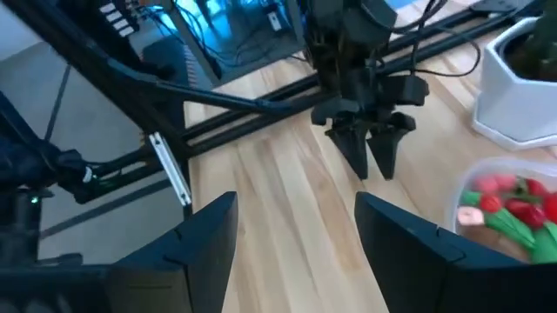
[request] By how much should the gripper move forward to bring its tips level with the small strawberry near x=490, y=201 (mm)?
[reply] ~229 millimeters
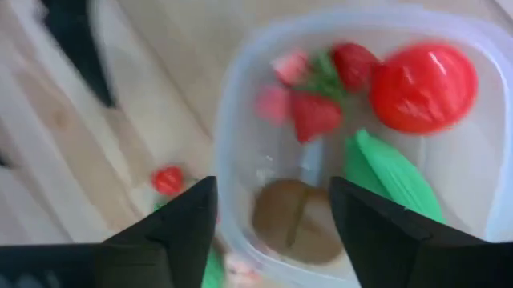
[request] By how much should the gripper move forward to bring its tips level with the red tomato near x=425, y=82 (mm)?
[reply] ~36 millimeters
